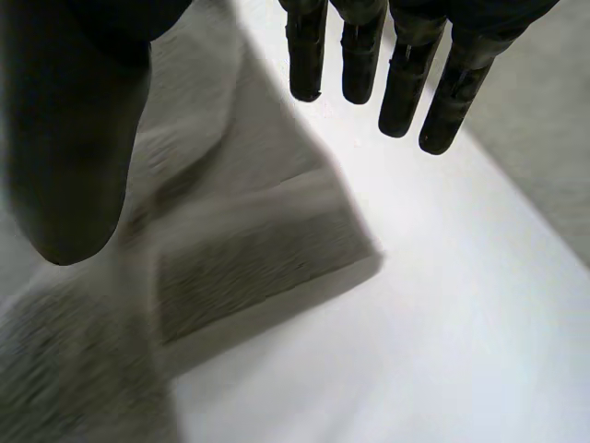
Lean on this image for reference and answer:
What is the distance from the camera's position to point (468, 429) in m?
0.259

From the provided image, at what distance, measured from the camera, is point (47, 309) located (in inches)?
6.92

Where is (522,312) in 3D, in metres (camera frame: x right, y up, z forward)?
(0.243, -0.099, 0.380)

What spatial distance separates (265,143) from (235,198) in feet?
0.246

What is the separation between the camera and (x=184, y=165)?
26.0 centimetres

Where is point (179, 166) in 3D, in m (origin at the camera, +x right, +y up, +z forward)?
(-0.079, 0.037, 0.257)

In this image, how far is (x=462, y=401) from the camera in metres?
0.270

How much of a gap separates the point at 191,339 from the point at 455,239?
30.5 cm

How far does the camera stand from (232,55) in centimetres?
36.2

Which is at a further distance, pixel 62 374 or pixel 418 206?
pixel 418 206

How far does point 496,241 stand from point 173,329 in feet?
1.303

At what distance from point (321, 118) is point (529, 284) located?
12.24 inches

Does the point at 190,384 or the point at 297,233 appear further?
the point at 297,233

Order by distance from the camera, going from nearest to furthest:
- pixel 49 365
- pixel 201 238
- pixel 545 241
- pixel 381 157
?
1. pixel 49 365
2. pixel 201 238
3. pixel 381 157
4. pixel 545 241

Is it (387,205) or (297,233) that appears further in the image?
(387,205)

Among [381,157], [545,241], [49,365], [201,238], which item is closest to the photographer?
[49,365]

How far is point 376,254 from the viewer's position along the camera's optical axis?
0.311 m

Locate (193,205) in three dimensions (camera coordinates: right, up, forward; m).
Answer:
(-0.067, 0.009, 0.246)

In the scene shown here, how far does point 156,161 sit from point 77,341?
0.124 metres

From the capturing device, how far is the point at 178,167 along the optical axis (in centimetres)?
25.6

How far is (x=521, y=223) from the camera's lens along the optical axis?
0.515 meters

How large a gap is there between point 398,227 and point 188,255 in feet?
0.680

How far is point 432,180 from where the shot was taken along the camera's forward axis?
0.438m
